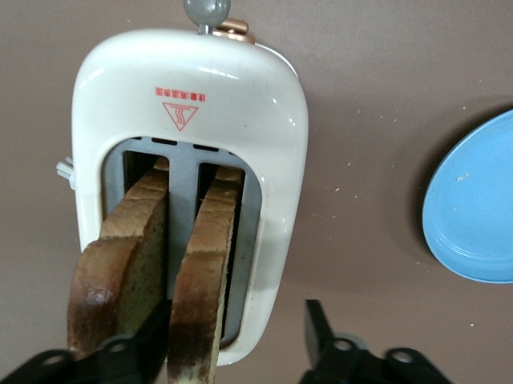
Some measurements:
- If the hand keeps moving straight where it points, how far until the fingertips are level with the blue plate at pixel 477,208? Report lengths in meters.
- Still 0.17 m.
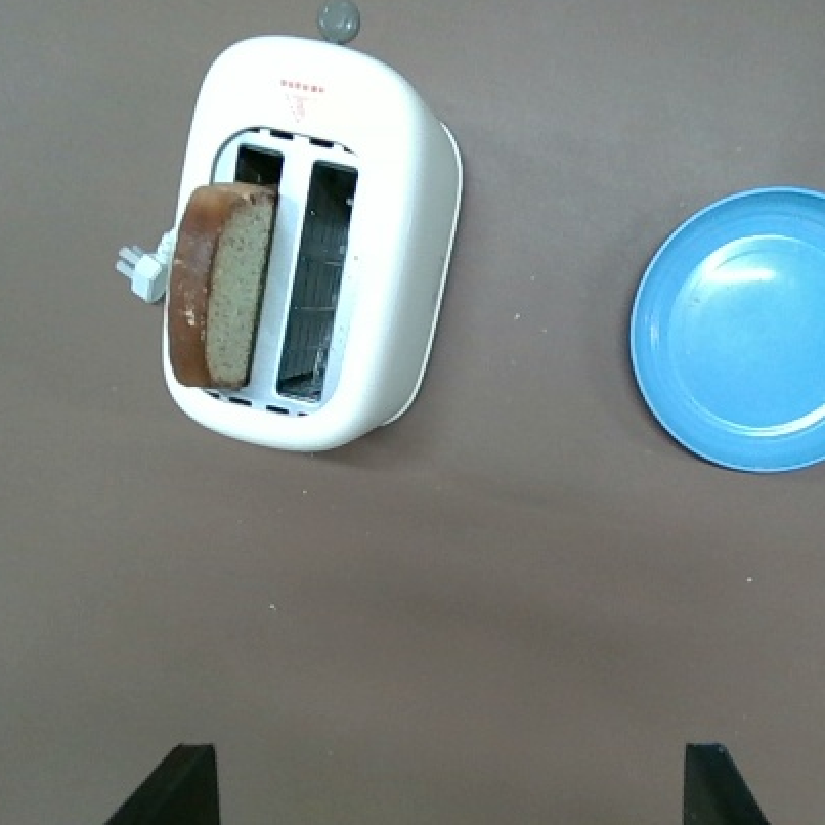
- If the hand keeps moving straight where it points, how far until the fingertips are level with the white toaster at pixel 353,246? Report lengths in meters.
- Still 0.27 m.
